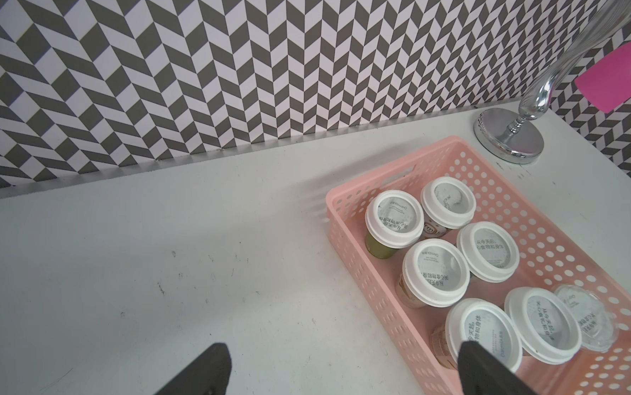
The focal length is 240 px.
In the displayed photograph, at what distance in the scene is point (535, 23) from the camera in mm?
475

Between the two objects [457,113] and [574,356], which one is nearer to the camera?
[574,356]

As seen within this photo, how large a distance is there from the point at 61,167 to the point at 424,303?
520 mm

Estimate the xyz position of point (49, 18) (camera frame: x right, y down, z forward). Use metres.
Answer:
(-0.263, -0.165, 0.266)

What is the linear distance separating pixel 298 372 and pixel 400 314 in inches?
5.15

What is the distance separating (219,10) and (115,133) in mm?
221

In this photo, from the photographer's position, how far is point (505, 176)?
1.534 feet

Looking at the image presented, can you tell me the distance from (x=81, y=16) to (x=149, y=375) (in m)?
0.352

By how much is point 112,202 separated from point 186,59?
0.710 feet

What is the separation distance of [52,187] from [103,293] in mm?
198

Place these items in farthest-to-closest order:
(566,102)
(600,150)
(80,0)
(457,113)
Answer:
1. (566,102)
2. (600,150)
3. (457,113)
4. (80,0)

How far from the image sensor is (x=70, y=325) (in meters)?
0.271

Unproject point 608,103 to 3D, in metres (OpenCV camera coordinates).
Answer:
(0.550, -0.168, 0.422)

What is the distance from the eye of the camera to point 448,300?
236mm

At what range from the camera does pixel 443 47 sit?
0.447 m

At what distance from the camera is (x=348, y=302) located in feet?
0.989

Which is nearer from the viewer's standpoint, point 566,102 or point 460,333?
point 460,333

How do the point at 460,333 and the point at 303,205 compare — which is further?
the point at 303,205

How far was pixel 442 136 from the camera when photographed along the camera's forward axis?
1.673ft

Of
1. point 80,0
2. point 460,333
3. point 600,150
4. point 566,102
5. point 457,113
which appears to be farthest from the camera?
point 566,102

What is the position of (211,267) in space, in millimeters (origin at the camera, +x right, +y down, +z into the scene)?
(-134, 87, 316)

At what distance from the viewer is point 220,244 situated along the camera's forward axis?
0.335 metres

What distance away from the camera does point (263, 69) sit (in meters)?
0.370
